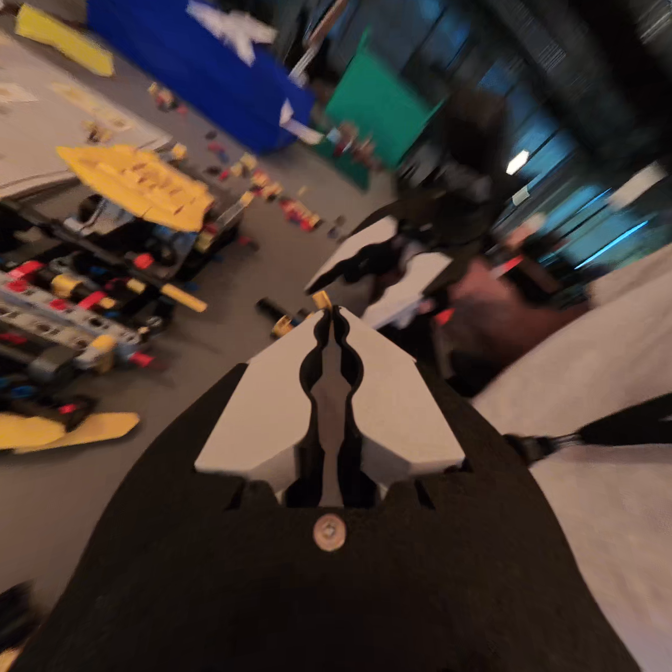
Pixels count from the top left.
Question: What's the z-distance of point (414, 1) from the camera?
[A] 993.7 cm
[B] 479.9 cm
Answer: B

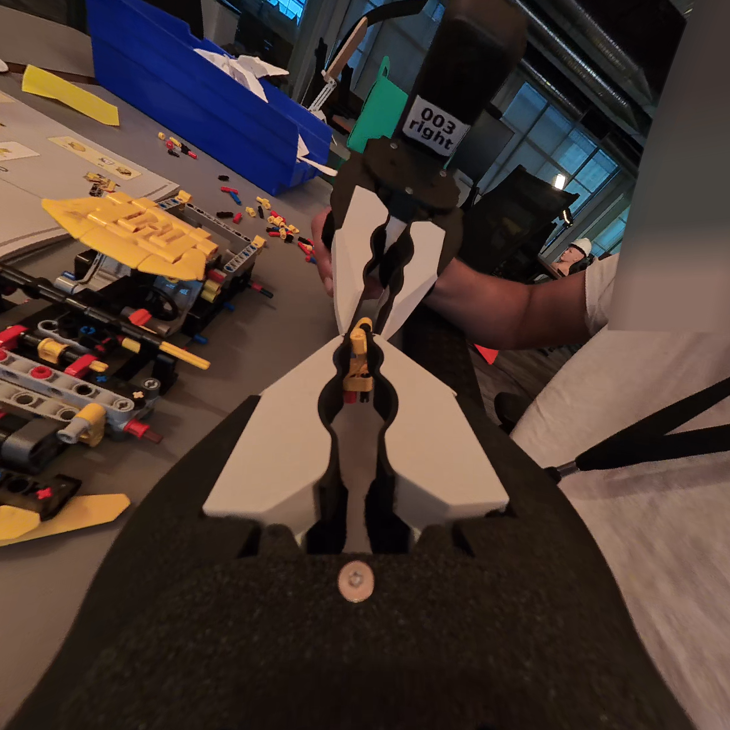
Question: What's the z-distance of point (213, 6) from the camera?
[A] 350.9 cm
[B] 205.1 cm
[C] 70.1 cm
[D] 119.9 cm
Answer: A

